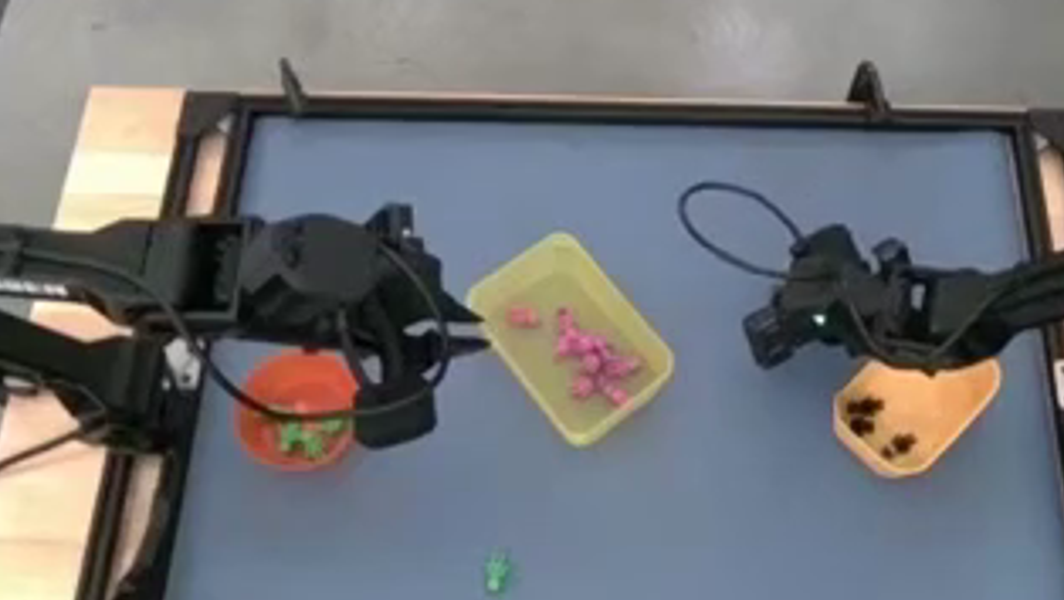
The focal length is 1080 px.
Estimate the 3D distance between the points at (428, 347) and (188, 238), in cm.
18.9
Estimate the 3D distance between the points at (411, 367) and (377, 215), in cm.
12.6
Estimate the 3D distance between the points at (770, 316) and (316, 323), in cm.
43.7
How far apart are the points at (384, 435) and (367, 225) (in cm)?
17.3
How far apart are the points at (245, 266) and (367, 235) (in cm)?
15.4
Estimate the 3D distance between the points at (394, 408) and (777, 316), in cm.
39.8
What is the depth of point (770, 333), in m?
1.016
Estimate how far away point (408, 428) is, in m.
0.778
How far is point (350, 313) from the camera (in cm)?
77.4
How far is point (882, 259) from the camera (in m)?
1.040
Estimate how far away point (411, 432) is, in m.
0.787
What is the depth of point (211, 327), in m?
0.715
